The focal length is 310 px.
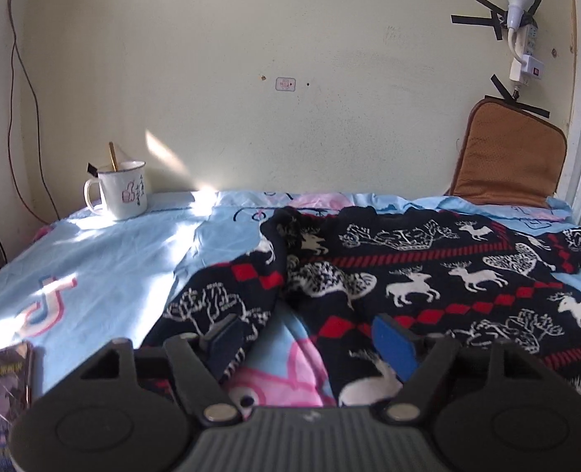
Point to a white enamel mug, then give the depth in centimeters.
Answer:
(122, 194), 44.7 centimeters

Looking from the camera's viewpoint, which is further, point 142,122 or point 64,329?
point 142,122

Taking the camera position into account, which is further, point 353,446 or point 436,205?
point 436,205

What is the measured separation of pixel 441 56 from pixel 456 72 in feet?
0.15

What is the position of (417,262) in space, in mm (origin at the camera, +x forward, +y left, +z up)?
(351, -152, -31)

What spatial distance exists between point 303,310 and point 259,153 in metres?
0.35

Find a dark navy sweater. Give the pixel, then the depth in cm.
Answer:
[428, 278], 31.8 cm

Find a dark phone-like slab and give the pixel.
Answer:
(3, 383)

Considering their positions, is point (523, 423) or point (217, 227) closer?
point (523, 423)

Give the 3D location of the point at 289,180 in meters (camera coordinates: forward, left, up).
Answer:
(0.568, 0.002, 0.103)

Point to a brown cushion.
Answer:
(509, 158)

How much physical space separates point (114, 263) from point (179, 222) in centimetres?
12.5

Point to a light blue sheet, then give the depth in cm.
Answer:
(109, 262), 33.6 cm

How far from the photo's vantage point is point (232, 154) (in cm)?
53.8

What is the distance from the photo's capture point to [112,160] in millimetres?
487

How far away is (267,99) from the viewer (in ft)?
1.64

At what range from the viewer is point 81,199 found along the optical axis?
0.53 metres

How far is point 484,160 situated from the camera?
0.55 metres

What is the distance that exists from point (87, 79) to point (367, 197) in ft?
1.93

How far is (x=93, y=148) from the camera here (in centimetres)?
49.7

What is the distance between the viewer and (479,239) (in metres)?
0.40

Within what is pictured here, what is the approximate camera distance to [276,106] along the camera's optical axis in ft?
1.66
